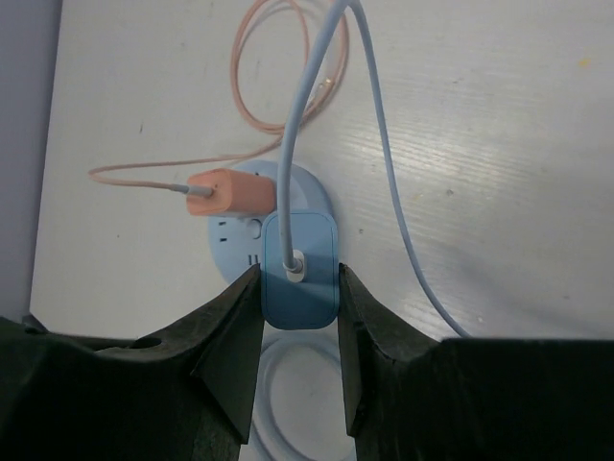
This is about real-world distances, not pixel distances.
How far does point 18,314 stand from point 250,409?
61.7 centimetres

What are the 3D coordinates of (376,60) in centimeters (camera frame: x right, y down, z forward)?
(4.1, -11.2, 25.1)

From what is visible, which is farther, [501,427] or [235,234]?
[235,234]

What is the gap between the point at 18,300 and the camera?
557mm

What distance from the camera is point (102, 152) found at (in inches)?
17.35

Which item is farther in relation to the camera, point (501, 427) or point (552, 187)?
point (552, 187)

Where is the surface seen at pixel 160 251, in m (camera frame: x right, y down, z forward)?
(-0.157, 0.023, 0.382)

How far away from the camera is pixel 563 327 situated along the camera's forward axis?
0.196 metres

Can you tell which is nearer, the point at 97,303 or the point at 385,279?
the point at 385,279

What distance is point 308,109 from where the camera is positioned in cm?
27.4

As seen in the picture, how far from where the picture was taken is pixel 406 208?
0.241 meters

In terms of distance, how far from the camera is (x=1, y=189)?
0.504 m

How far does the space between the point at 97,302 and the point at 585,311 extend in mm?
482

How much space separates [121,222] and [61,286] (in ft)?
0.562

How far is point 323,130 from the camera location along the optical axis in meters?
0.274

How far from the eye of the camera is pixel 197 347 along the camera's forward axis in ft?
0.234

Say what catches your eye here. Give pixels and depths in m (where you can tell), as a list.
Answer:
- pink cable (235, 76)
- blue plug (305, 241): 0.133 m
